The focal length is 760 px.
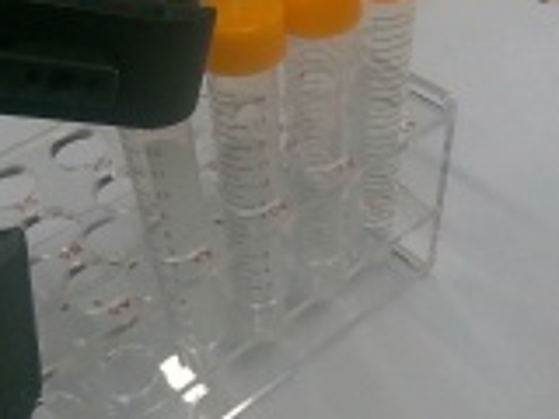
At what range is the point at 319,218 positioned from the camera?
220 mm

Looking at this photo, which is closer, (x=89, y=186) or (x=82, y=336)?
(x=82, y=336)

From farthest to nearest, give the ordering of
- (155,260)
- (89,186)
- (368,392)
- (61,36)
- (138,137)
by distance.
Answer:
1. (368,392)
2. (89,186)
3. (155,260)
4. (138,137)
5. (61,36)

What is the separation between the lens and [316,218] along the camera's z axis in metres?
0.22

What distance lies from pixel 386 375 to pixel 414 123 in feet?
0.26

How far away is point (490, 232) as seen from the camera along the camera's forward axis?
0.28m

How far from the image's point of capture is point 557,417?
225 mm

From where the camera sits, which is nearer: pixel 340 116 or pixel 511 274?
pixel 340 116

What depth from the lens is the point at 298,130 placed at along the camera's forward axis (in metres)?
0.21

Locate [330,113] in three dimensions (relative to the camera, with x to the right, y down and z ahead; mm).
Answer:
(13, -25, 200)

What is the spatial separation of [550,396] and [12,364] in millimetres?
187

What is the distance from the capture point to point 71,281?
18.5cm

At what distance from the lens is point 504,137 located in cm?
32.2

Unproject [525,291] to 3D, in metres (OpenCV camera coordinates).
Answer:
(0.084, 0.028, 0.261)

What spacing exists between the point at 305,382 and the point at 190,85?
12.5 centimetres

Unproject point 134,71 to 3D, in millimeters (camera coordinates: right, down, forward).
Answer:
(-26, -25, 139)

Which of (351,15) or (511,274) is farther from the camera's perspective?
(511,274)

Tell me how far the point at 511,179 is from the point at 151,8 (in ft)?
0.67

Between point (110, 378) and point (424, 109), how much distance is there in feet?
0.38

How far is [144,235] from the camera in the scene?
0.19 m

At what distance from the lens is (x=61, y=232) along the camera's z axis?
198mm

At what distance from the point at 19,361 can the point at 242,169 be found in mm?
107

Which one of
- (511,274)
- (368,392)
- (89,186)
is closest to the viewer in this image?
(89,186)
